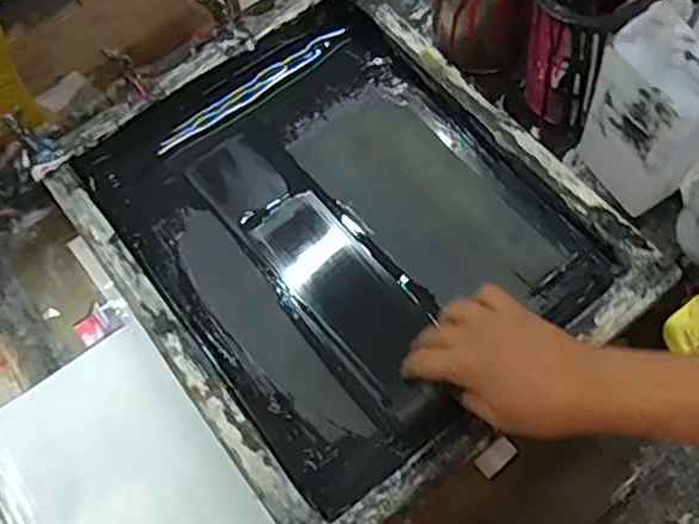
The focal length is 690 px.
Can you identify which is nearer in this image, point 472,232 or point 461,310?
point 461,310

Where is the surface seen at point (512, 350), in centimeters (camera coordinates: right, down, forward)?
(11.1, 6.0, 46.2)

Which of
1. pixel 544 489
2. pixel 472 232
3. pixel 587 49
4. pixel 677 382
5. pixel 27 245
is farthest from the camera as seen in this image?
pixel 544 489

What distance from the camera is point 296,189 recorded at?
2.352 ft

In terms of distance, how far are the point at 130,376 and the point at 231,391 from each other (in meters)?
0.113

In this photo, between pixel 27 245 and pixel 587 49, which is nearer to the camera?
pixel 587 49

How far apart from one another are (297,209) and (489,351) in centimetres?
30.4

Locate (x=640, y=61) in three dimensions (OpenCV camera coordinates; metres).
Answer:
(0.225, -0.155, 0.514)

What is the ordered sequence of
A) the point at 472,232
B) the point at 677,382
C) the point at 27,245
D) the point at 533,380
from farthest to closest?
the point at 27,245 > the point at 472,232 > the point at 533,380 > the point at 677,382

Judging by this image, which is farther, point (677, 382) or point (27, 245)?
point (27, 245)

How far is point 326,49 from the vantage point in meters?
0.799

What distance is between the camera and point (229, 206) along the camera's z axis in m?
0.719

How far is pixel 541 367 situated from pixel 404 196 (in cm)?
29.2

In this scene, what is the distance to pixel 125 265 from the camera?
2.178ft

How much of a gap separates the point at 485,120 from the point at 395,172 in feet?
0.345

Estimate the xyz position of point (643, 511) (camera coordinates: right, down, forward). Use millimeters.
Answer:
(260, 220, 592)

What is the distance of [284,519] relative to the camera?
55.1 cm

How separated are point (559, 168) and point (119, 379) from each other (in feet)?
1.515

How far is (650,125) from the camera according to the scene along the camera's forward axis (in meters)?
0.542

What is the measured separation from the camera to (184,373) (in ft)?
2.000

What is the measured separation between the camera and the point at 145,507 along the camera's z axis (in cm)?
62.9

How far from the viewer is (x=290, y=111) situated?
0.766 meters

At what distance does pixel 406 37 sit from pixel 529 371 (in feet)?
1.421
